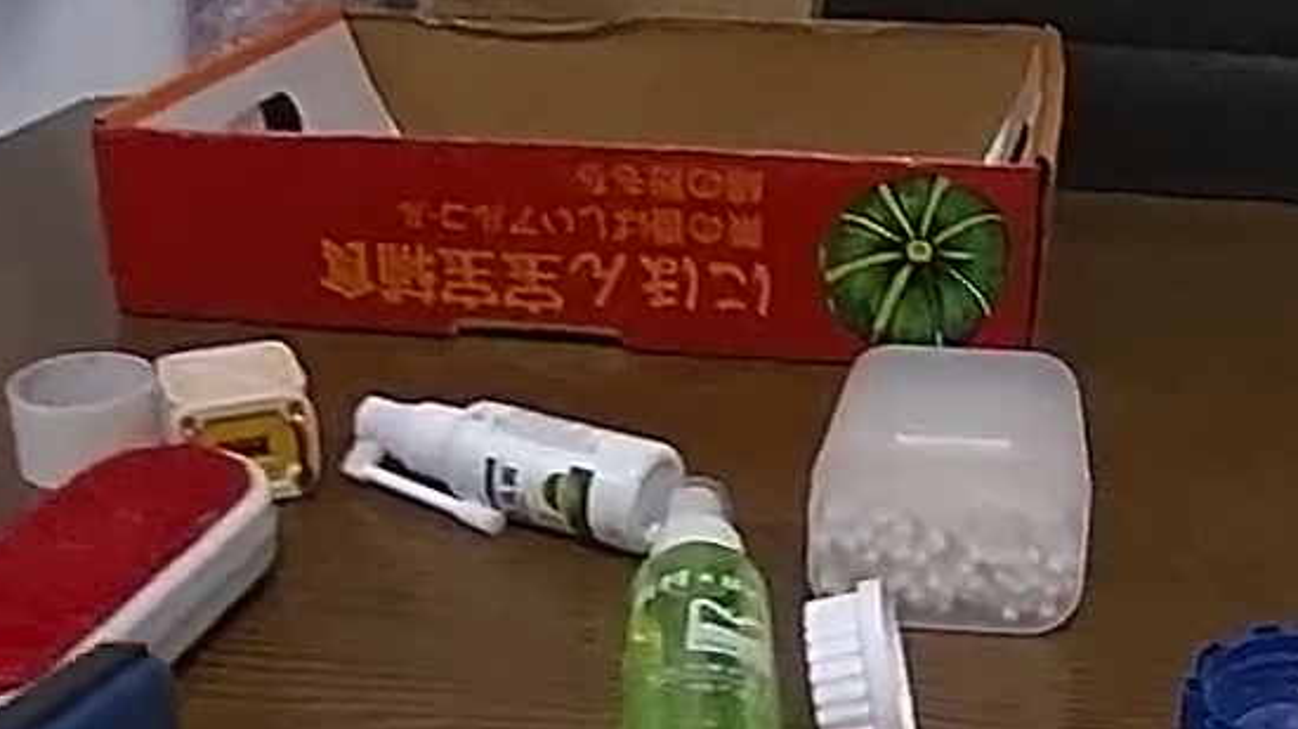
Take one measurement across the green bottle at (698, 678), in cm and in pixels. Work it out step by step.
Real span ~ 3.0 cm
Endpoints: (619, 678), (775, 678)
Span in pixels = 775 - 619 = 156 px
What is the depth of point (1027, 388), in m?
0.440
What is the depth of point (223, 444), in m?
0.451
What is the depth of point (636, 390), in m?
0.538
